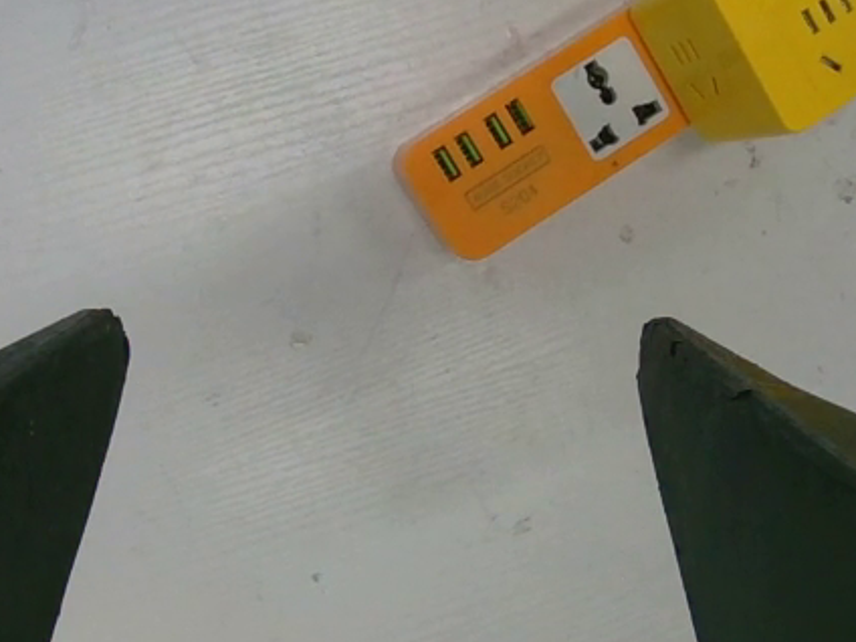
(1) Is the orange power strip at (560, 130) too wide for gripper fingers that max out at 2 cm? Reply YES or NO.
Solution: YES
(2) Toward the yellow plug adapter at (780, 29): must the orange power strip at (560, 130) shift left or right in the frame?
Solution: Right
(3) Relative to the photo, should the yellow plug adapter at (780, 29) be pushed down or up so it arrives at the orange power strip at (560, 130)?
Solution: Down
